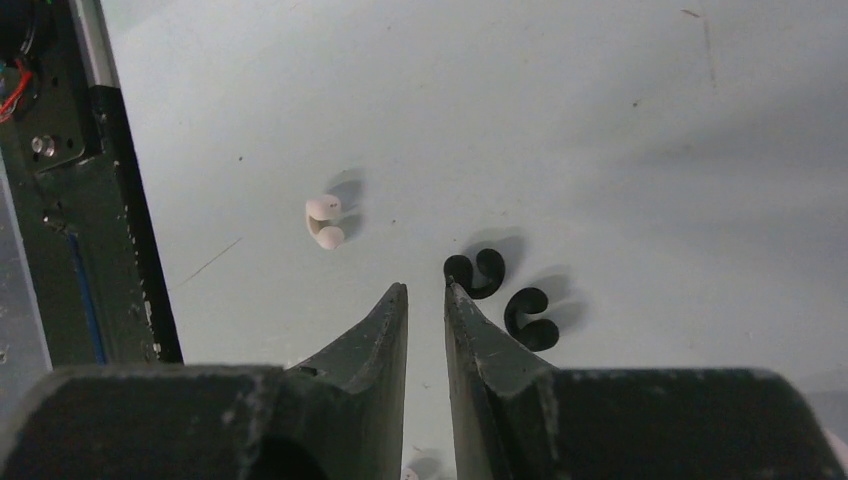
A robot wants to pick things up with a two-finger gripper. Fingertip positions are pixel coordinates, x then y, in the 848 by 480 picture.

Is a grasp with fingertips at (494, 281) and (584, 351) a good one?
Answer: No

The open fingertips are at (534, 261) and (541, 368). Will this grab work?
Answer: Yes

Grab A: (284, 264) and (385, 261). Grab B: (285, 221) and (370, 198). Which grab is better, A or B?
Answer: B

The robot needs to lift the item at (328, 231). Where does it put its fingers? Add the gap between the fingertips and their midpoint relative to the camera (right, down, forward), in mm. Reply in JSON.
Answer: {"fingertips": [[327, 170], [327, 270]], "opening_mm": 51, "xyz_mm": [-51, -10, 220]}

